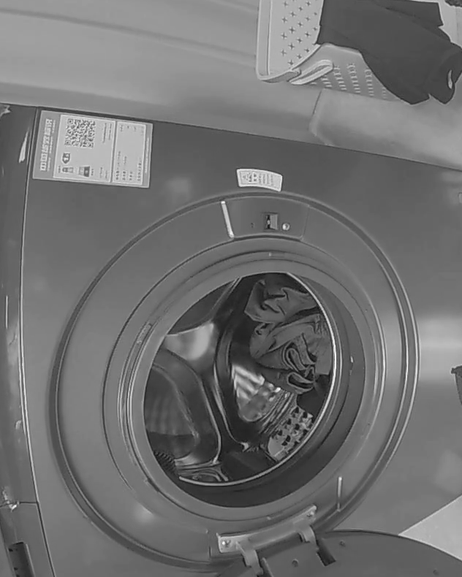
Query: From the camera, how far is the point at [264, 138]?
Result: around 40.2 centimeters
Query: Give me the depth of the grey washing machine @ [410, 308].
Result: around 50.7 centimeters
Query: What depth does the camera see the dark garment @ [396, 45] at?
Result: around 47.3 centimeters
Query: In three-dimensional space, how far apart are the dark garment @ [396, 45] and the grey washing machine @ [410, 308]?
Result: around 40.8 centimeters
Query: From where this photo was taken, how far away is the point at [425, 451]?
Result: around 54.6 centimeters
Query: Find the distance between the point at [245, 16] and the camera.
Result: around 92.9 centimeters
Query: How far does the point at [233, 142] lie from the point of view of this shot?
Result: around 38.8 centimeters
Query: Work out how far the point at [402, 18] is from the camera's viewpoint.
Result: around 45.3 centimeters
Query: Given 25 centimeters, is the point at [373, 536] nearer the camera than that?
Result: no
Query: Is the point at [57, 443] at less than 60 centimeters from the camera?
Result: yes
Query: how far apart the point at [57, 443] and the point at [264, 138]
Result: around 38.3 centimeters
